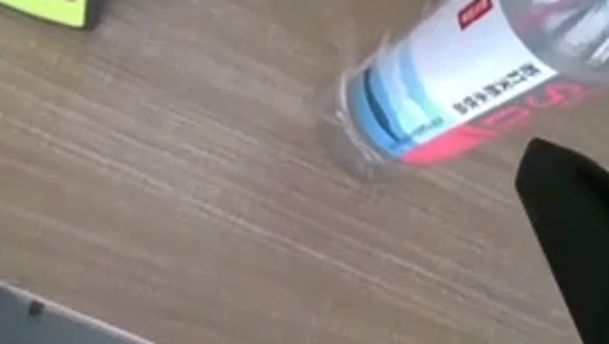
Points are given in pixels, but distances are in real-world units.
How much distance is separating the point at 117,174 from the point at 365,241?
12.0cm

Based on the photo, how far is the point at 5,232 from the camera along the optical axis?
298 mm

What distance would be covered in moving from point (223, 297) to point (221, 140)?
73mm

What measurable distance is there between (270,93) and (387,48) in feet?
0.25

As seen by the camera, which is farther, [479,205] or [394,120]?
[479,205]

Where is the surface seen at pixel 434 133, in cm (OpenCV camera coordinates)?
(4.7, -1.4, 29.0)

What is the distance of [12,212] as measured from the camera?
0.987 ft

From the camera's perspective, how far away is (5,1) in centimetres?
30.7

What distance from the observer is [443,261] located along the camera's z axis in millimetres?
367

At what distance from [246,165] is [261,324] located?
0.242ft

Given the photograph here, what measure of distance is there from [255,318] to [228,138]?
84mm

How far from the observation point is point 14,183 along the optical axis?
30.4 cm

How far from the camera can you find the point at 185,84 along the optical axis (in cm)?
34.1

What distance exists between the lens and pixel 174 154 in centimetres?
33.2

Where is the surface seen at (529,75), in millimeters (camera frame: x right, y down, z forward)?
(65, -28, 233)

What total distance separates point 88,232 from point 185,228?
0.142 feet

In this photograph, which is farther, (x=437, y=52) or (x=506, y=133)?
(x=506, y=133)

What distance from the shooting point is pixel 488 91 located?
0.25 metres

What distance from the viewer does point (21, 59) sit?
316 millimetres

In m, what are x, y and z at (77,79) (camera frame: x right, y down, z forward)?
(-0.103, -0.042, 0.323)
